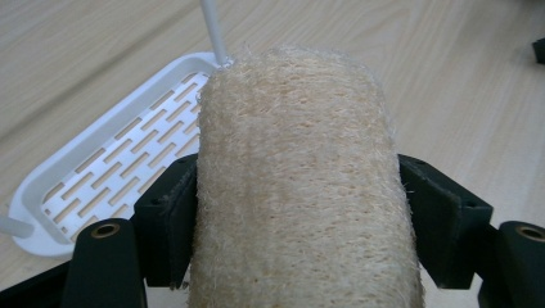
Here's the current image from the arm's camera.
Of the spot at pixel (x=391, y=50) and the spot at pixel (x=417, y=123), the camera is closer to the spot at pixel (x=417, y=123).
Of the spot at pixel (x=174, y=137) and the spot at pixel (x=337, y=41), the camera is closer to the spot at pixel (x=174, y=137).
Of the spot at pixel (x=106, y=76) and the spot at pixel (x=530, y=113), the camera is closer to the spot at pixel (x=530, y=113).
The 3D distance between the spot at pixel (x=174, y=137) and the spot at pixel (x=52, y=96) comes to 11.4 cm.
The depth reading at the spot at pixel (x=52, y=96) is 21.7 cm.
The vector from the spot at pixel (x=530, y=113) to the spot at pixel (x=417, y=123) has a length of 8.0 cm.
